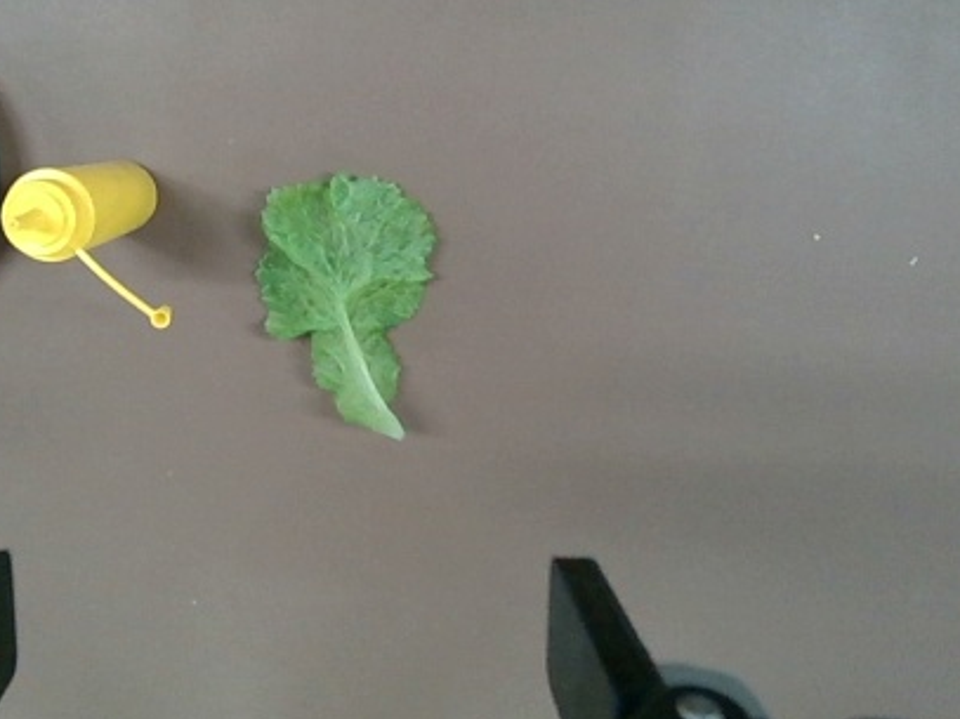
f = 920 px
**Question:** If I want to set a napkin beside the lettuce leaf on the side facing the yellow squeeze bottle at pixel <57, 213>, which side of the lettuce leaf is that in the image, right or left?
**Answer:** Left.

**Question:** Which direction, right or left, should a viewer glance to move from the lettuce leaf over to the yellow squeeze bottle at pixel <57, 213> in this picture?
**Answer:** Left.

